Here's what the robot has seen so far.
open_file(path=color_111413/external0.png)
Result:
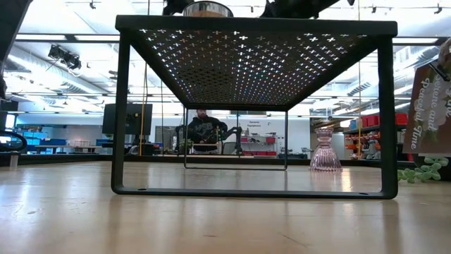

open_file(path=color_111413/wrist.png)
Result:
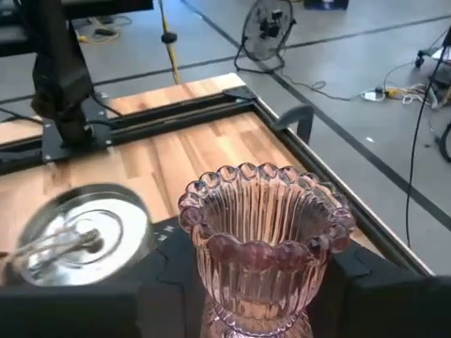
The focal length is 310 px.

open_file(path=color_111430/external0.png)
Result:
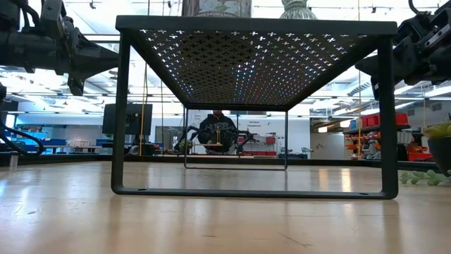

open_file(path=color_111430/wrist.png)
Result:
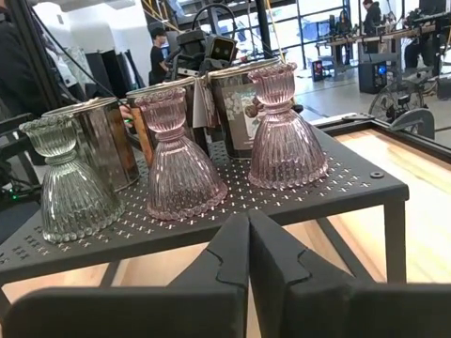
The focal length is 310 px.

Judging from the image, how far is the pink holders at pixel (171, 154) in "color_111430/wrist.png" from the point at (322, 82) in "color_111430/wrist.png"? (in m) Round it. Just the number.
5.9
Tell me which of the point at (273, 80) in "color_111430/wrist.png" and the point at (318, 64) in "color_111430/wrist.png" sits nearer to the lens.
point at (273, 80) in "color_111430/wrist.png"
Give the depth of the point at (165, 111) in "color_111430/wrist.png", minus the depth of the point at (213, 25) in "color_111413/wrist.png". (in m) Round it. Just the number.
-3.6
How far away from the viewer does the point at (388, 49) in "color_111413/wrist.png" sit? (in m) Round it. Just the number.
3.2
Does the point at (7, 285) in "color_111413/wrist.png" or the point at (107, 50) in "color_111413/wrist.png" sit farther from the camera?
point at (107, 50) in "color_111413/wrist.png"
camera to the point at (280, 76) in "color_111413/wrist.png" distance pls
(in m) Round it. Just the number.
2.8
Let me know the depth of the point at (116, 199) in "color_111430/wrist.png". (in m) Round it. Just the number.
0.3
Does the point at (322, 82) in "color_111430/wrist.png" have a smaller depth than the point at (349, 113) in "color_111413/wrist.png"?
Nope.
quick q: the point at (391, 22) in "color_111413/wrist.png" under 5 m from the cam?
Yep.
